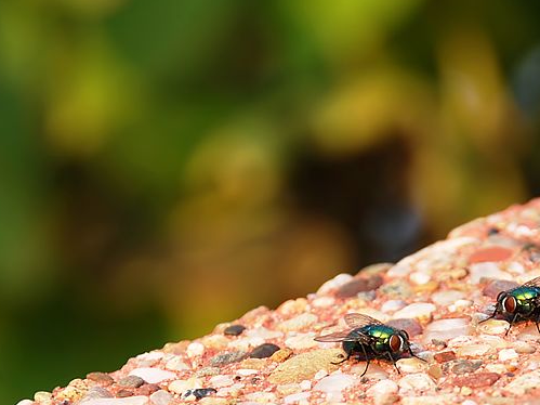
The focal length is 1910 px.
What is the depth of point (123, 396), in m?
0.195
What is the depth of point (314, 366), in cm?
19.9
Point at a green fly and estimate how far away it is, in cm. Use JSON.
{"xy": [370, 340], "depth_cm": 19.5}
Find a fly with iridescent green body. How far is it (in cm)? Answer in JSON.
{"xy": [530, 301], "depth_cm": 20.0}
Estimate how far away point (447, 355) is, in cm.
19.6
